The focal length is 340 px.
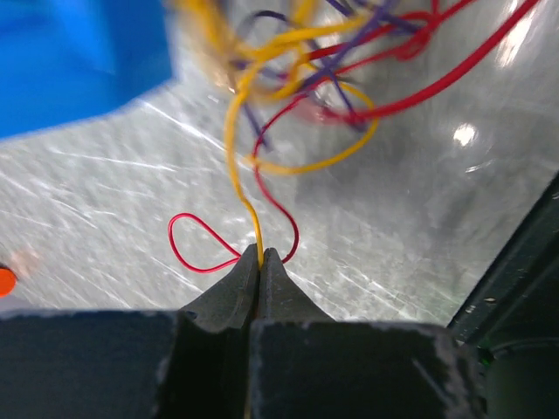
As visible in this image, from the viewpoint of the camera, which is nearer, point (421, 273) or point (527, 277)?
point (527, 277)

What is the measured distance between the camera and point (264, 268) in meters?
0.11

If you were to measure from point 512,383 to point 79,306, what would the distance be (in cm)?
41.0

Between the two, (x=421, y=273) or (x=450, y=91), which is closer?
(x=450, y=91)

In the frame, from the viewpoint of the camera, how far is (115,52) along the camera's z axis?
94 mm

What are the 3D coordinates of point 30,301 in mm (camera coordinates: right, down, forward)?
(-326, 118, 444)

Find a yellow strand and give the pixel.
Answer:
(232, 166)

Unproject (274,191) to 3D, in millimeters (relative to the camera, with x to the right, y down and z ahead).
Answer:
(-2, -10, 175)

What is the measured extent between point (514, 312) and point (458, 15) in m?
0.13

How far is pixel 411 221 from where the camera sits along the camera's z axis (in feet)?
0.51

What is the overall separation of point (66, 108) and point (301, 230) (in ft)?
0.40

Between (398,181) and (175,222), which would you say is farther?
(175,222)

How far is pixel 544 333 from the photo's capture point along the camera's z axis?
147 mm

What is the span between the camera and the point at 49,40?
113 mm

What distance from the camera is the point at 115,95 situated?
0.10m

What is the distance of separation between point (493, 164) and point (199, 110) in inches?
4.96

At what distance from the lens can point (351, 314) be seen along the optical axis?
215mm

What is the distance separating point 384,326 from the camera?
0.111 ft
